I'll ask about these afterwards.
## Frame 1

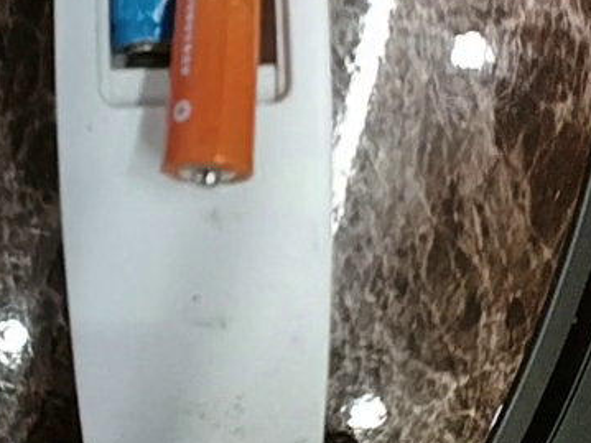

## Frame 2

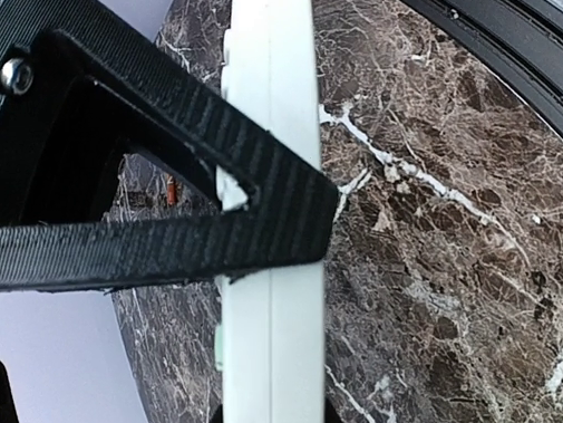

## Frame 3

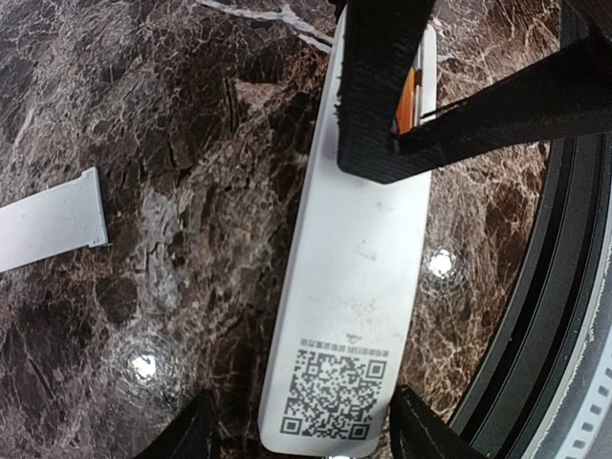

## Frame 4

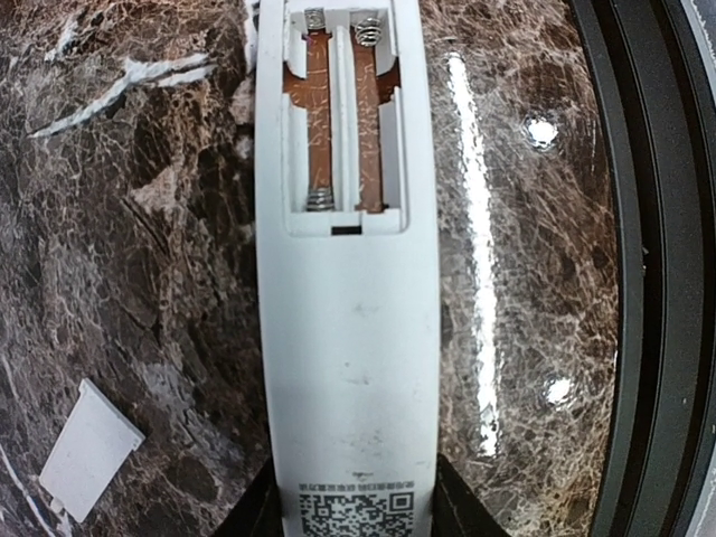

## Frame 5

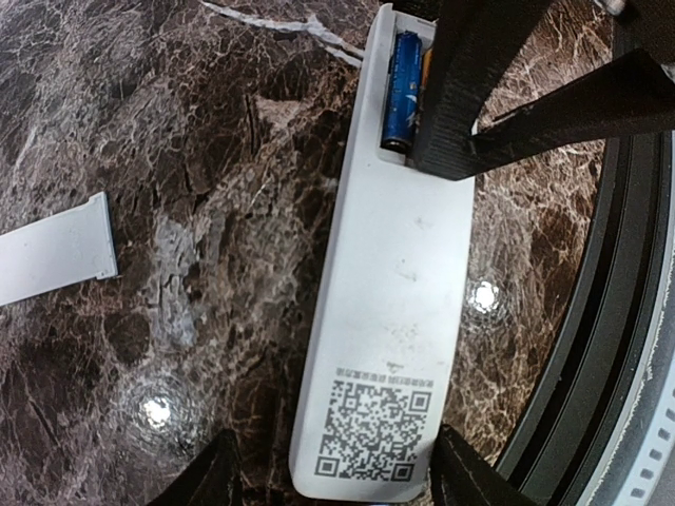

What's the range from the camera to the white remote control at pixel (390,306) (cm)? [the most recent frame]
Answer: 8.5 cm.
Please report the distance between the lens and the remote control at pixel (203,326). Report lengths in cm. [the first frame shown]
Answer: 7.2 cm.
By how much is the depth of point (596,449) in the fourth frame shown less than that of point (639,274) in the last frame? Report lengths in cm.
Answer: 3.1 cm.
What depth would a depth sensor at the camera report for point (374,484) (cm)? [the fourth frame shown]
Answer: 7.4 cm.
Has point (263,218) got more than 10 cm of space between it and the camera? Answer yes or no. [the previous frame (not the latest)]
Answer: No.
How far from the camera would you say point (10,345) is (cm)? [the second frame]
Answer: 55.7 cm.
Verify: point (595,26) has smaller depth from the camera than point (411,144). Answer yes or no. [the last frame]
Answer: No.
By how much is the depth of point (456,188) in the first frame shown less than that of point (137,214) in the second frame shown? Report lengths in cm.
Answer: 50.1 cm.
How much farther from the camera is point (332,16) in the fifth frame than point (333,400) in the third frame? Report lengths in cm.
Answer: 3.9 cm.
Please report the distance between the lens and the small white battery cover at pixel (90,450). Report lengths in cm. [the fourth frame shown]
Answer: 9.8 cm.
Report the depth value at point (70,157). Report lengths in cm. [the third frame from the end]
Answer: 9.8 cm.
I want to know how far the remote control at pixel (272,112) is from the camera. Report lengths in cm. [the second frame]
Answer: 7.4 cm.
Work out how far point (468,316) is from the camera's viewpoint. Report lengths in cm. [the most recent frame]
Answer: 11.0 cm.
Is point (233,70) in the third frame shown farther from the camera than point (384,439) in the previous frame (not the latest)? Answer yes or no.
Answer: Yes.
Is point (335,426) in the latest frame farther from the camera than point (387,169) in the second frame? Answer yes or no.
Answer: No.
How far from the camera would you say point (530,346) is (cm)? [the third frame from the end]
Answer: 11.2 cm.
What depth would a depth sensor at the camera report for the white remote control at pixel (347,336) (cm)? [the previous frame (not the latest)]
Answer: 7.3 cm.
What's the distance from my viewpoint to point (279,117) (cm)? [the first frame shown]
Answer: 6.9 cm.
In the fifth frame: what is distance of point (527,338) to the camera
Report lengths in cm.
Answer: 11.2 cm.
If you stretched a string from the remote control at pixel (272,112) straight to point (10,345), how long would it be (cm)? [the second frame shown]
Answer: 74.7 cm.
